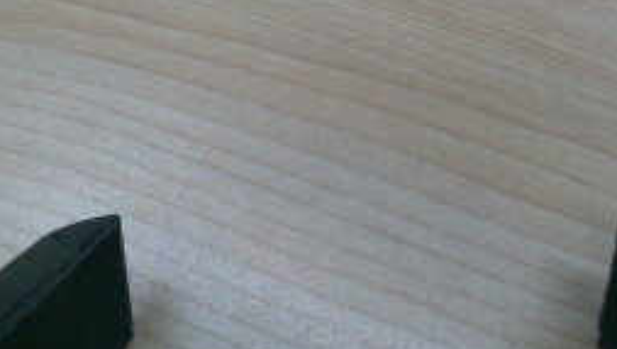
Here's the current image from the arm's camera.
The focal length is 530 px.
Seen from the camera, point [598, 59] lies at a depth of 13.0cm.
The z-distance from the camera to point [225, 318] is 10.0cm.
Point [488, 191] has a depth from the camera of 11.2cm.
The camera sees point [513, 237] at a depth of 10.6cm.
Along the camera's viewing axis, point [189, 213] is 11.1cm out.
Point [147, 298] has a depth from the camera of 10.2cm.
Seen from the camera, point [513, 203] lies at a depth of 11.0cm.
